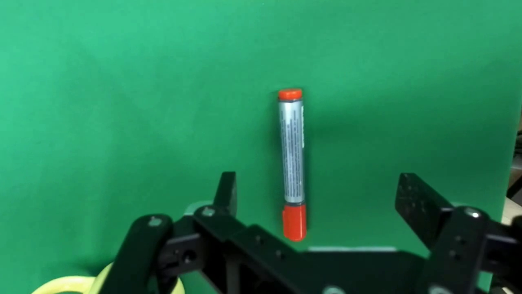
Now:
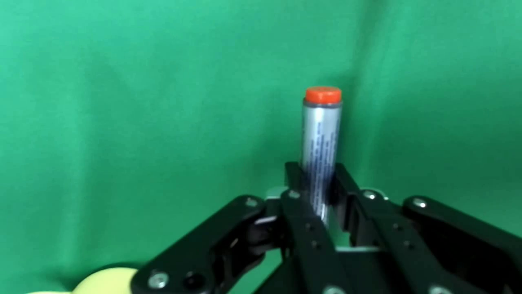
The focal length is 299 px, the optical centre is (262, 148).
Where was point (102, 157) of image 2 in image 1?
[116, 165]
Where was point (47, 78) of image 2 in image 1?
[73, 106]
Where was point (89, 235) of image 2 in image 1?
[107, 230]
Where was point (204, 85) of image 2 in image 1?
[192, 105]
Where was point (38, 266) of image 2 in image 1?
[68, 257]
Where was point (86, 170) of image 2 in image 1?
[104, 176]
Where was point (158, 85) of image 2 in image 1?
[156, 107]
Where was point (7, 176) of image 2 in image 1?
[44, 183]
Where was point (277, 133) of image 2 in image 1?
[253, 140]
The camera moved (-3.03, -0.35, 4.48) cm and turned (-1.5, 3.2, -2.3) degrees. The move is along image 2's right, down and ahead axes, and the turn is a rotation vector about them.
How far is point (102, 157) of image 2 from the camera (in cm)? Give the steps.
Same point in image 1: (116, 165)
Lens distortion: small
Corrected for the turn = (116, 165) rotated by (1.5, -3.2, 2.3) degrees = (94, 151)
Parallax in x = 94 − 102 = -8 px, too small to triangulate
Depth by eye ≈ 19.9 cm
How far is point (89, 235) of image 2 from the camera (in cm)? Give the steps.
Same point in image 1: (107, 230)
Lens distortion: small
Corrected for the turn = (107, 230) rotated by (1.5, -3.2, 2.3) degrees = (83, 217)
Parallax in y = 217 − 235 = -18 px
Pixels from centre = 217 − 148 = 69 px
Depth = (focal length × move down − pixels from centre × move ahead) / parallax = (299 × (-0.35) − 69 × 4.48) / (-18) = (-104.65 − 309.12) / (-18) = -413.77 / (-18) = 23.0 cm
